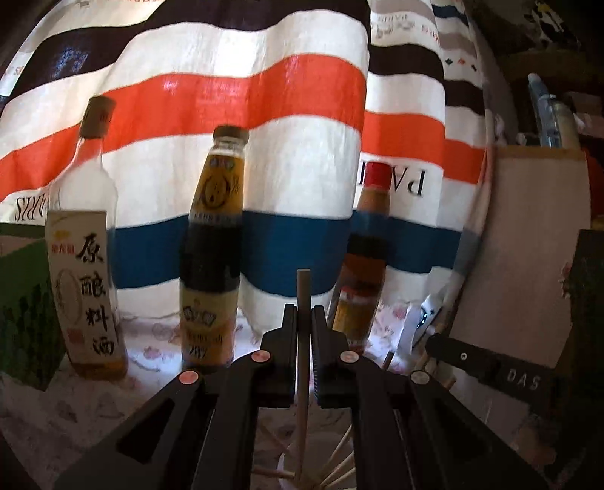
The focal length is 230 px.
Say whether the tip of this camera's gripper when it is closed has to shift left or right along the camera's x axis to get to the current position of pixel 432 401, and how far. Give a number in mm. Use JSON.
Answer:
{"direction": "right", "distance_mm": 42}

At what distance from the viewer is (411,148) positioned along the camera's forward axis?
246 mm

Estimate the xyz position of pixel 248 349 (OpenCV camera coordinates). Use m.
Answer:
(-0.065, 0.122, 0.267)

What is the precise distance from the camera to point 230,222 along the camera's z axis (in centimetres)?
18.9

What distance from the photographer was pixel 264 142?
0.579 feet

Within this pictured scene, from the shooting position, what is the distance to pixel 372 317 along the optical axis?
0.285 metres

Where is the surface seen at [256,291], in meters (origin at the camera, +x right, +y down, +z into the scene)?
(-0.037, 0.034, 0.193)

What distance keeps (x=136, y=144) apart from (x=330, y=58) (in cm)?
18.4

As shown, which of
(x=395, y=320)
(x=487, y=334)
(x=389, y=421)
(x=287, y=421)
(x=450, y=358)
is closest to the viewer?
(x=389, y=421)

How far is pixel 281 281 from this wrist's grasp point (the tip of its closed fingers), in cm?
5.4

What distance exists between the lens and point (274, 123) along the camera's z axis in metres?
0.167

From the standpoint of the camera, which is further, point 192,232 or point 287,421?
point 287,421

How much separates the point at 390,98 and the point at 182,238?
309 mm

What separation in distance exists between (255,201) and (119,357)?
7.88 inches

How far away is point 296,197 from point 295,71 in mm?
111

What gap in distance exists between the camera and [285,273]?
0.180 meters

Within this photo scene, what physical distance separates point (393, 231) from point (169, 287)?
267 millimetres

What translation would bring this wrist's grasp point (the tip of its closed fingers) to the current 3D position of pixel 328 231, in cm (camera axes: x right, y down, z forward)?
(2.2, -5.1, 5.3)

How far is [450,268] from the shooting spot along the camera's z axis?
0.310 meters

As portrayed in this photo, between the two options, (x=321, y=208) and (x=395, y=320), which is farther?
(x=395, y=320)

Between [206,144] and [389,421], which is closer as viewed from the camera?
[389,421]

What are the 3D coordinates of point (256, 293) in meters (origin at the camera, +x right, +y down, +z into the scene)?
(-0.038, 0.035, 0.193)

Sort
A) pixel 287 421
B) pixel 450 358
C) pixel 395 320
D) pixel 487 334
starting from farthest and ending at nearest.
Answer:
pixel 395 320, pixel 487 334, pixel 287 421, pixel 450 358

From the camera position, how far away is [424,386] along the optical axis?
2.38 inches

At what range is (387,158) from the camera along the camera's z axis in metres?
0.272

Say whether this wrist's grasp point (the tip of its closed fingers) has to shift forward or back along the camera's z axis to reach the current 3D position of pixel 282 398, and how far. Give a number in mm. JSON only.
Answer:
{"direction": "back", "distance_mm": 63}

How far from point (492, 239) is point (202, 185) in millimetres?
370
